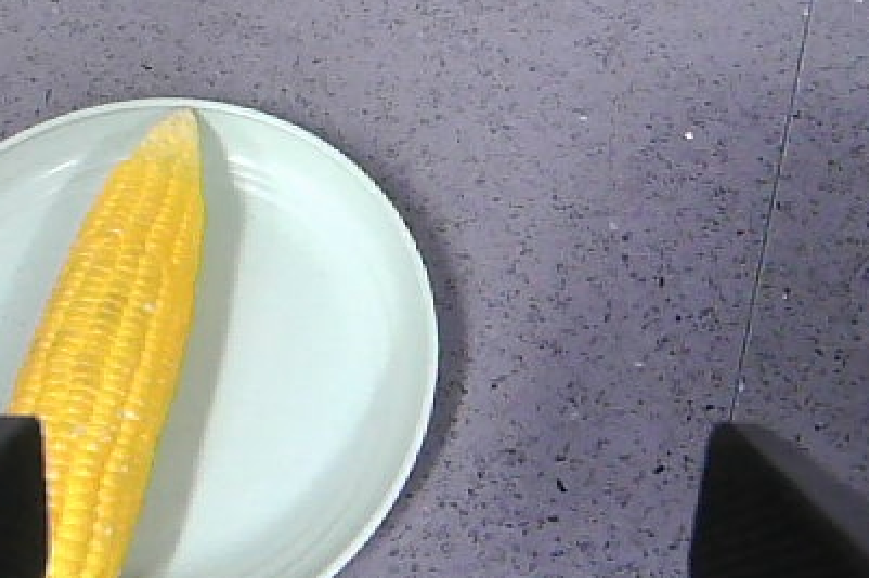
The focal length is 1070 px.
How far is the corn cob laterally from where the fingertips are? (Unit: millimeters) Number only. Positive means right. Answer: -82
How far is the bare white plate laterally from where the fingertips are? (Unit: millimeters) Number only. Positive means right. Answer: -25
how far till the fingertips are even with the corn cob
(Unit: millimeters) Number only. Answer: 185
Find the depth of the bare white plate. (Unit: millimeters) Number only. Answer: 360
